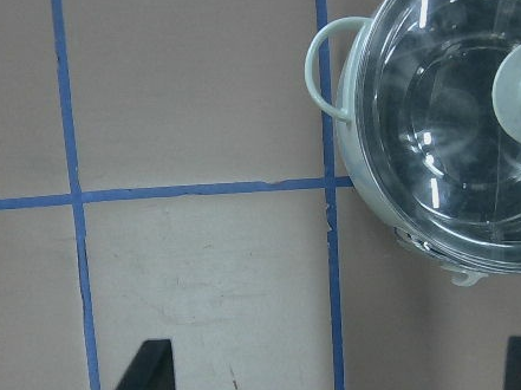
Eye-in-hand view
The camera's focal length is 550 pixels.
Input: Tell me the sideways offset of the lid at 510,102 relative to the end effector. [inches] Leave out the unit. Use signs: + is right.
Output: 4.5
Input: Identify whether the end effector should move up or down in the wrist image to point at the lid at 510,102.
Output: up
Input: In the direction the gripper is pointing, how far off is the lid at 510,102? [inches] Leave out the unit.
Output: 7.9
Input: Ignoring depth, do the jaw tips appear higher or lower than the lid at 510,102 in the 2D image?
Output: lower
